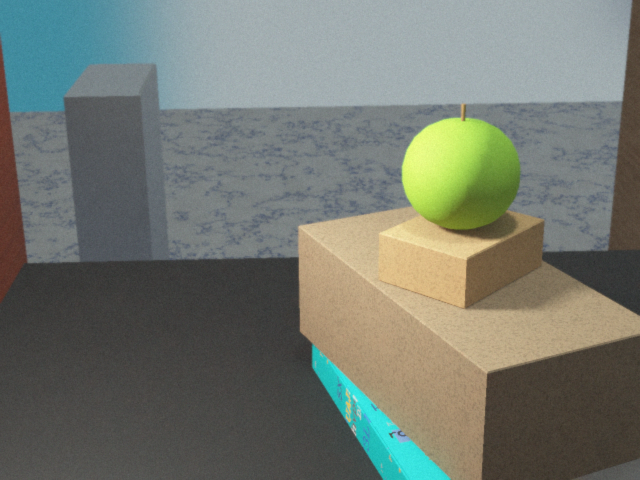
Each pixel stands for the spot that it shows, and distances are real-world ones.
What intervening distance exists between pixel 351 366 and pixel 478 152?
174 millimetres

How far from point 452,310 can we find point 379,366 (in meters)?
0.072

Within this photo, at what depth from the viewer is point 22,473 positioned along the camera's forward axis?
2.120ft

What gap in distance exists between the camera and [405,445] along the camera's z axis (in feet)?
2.048

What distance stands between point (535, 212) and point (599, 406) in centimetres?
286.2

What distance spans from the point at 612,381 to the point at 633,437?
45 millimetres

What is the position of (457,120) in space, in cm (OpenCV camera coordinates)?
(8.1, -7.0, 62.3)

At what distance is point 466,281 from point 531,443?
9.6 cm

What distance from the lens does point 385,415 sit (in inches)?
25.82

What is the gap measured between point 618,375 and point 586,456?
0.050 metres

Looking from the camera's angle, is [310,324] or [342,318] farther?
[310,324]

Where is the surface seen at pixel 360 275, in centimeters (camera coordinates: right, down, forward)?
(2.5, 2.2, 65.5)

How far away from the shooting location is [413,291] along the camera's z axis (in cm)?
62.7

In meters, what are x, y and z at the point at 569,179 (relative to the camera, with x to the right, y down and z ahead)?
(0.867, -0.210, 3.693)

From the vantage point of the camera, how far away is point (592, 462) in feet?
1.942

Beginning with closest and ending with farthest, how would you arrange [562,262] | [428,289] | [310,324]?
1. [428,289]
2. [310,324]
3. [562,262]

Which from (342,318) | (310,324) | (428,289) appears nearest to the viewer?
(428,289)

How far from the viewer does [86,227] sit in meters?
1.807

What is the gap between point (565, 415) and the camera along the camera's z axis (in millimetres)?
570

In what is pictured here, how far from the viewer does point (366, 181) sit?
145.47 inches

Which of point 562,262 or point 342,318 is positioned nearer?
point 342,318

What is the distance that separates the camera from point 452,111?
15.017 ft

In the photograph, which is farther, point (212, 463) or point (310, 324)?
point (310, 324)
